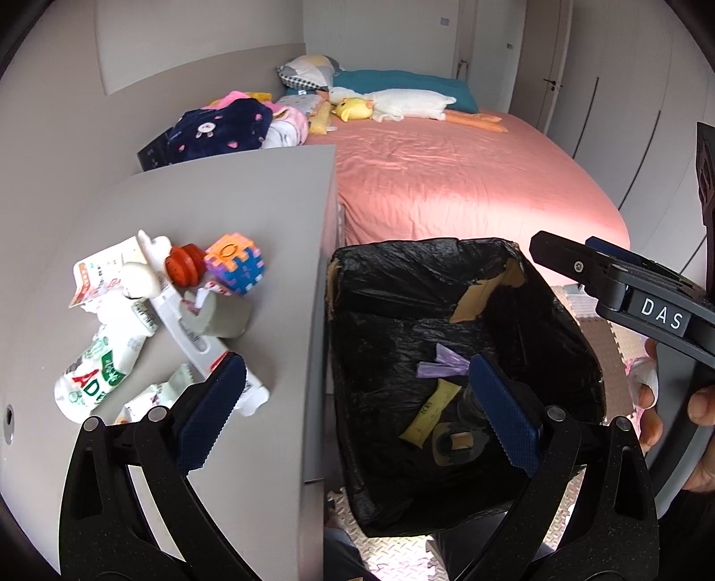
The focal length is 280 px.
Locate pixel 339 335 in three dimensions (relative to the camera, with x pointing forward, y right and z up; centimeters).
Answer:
(40.5, -2.7, -7.5)

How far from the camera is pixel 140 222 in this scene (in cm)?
31.7

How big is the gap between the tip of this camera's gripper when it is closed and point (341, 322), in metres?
0.286

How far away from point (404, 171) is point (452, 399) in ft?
2.656

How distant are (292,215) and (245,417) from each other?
0.229m

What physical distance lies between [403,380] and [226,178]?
462 mm

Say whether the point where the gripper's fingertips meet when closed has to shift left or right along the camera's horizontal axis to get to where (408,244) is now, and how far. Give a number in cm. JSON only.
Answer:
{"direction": "right", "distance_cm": 7.5}

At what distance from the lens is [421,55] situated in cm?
205.2

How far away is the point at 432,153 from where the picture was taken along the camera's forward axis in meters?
1.067

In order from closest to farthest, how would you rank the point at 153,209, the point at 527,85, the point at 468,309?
the point at 153,209
the point at 468,309
the point at 527,85

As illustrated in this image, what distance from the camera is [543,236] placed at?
0.122m

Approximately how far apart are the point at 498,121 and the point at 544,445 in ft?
6.075

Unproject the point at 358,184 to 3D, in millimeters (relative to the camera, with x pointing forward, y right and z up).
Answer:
(870, -1, 331)

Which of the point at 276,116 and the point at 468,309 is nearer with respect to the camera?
the point at 468,309

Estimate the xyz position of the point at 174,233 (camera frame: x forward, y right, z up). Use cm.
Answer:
(29.7, -24.1, 6.7)

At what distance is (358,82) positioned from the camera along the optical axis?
146.7cm

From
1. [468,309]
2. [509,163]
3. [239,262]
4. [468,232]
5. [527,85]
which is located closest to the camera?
[239,262]

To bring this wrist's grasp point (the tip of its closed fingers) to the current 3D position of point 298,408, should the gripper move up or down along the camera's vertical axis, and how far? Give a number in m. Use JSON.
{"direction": "down", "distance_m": 0.052}

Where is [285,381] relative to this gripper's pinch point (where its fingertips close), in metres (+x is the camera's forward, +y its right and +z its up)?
(0.059, -0.054, -0.037)

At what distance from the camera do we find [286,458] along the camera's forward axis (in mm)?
154

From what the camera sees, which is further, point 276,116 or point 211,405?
point 276,116

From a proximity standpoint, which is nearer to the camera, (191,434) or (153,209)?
(191,434)

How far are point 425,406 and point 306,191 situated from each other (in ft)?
1.270

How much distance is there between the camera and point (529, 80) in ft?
6.090

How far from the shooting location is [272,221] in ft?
1.004

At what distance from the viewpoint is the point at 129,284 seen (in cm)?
17.8

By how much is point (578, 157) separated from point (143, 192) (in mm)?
2867
